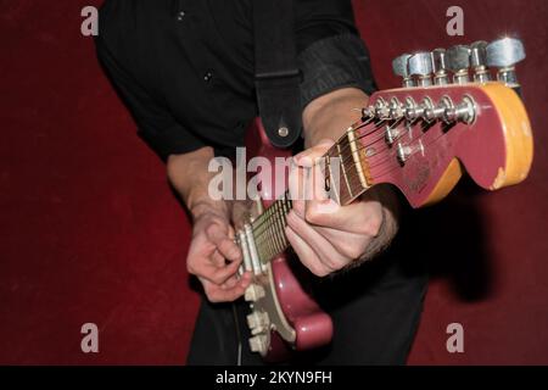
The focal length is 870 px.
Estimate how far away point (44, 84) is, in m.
1.85
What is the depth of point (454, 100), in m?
0.93
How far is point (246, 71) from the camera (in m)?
1.57
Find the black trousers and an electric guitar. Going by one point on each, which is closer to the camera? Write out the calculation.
Black trousers: pixel (353, 312), depth ≈ 162.1 cm
Electric guitar: pixel (400, 157), depth ≈ 101.5 cm
Depths: 101.5 < 162.1
Closer to the camera: electric guitar
